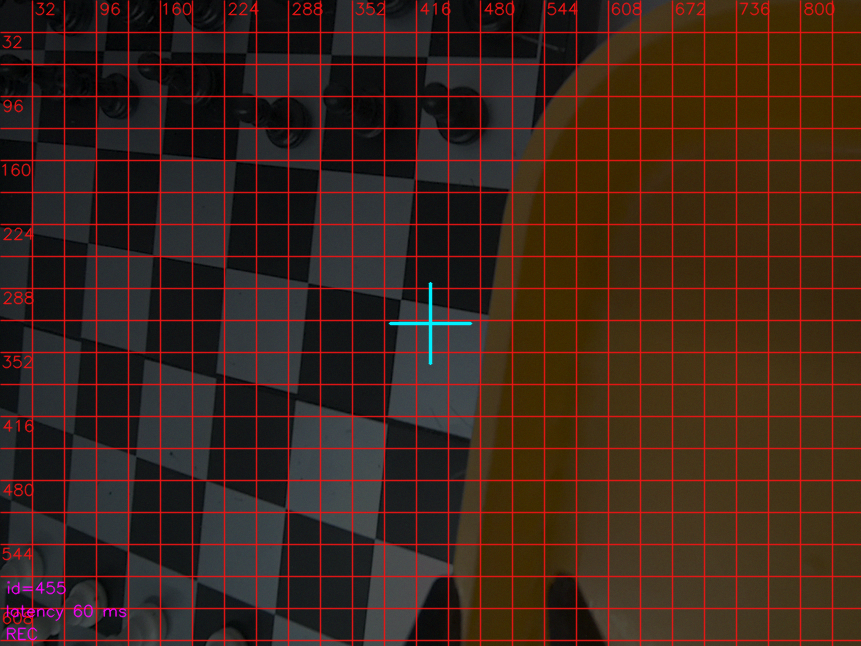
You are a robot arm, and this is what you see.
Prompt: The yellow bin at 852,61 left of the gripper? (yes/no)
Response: no

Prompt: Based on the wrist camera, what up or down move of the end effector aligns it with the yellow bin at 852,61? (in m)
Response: 0.072 m up

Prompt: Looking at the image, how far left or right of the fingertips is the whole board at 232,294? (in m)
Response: 0.092 m to the left

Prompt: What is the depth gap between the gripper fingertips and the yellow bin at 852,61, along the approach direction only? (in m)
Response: 0.062 m

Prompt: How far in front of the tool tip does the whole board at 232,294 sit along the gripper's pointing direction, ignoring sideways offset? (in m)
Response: 0.119 m

